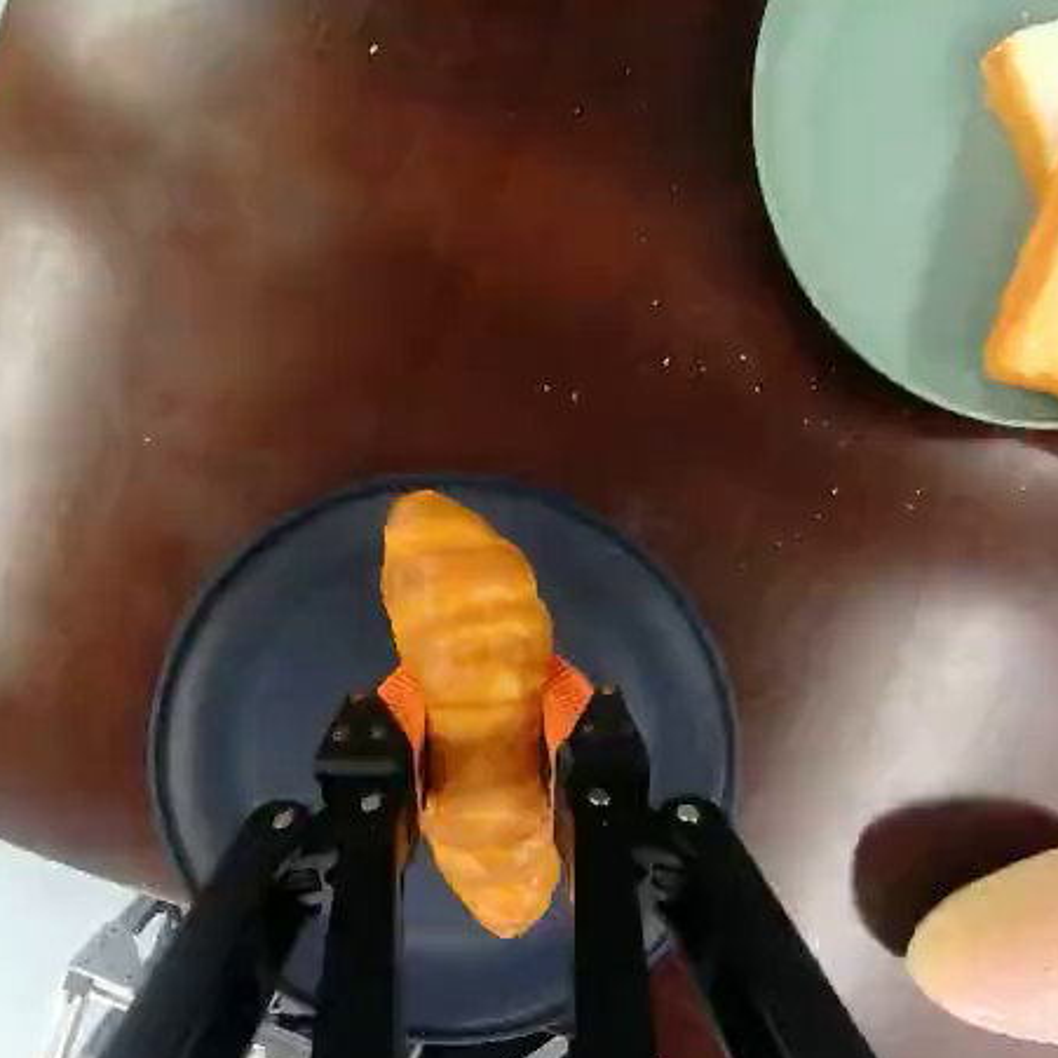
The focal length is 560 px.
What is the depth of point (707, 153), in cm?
23.7
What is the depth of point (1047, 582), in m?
0.254
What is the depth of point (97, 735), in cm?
25.8
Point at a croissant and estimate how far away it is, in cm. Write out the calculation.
Position in the image: (470, 622)
Endpoints: (449, 501), (519, 932)
Size in the image = sqrt((519 - 449)^2 + (932 - 501)^2) = 437 px
True size: about 12.9 cm
Distance from the camera = focal length * true size / size in the image = 560 * 12.9 / 437 = 16.5 cm
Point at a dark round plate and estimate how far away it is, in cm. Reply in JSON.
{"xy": [287, 632], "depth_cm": 24.5}
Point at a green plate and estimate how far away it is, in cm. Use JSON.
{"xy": [897, 198], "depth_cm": 23.2}
